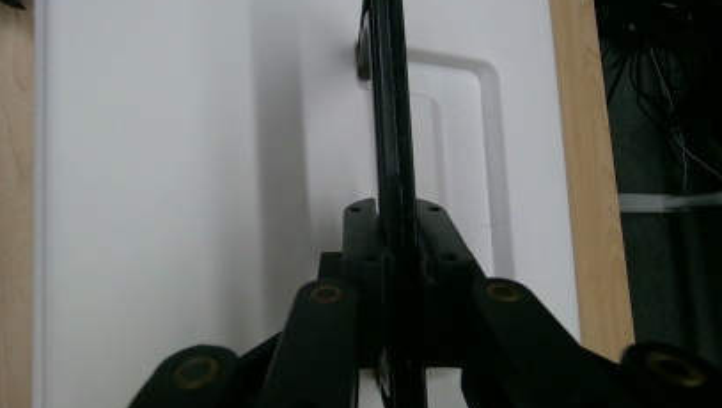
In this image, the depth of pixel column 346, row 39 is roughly 0.289 m.
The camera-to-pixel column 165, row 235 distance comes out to 0.231 m.
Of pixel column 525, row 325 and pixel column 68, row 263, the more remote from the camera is pixel column 68, row 263.
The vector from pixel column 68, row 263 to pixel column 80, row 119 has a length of 0.082 m.
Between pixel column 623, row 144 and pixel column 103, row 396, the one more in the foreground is pixel column 103, row 396.
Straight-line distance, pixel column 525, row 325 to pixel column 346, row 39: 0.271 m.
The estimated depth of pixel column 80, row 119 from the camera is 0.219 m.
